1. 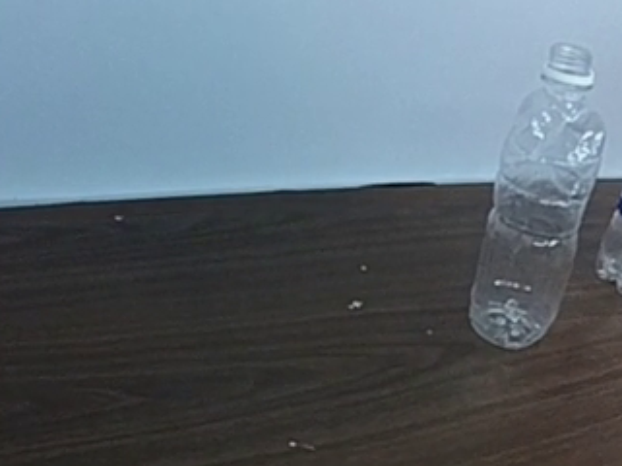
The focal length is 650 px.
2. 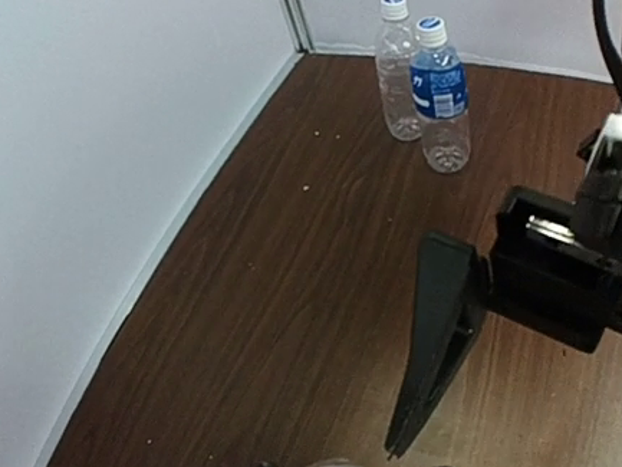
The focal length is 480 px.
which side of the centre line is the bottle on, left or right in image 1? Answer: Right
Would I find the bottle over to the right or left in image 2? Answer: Right
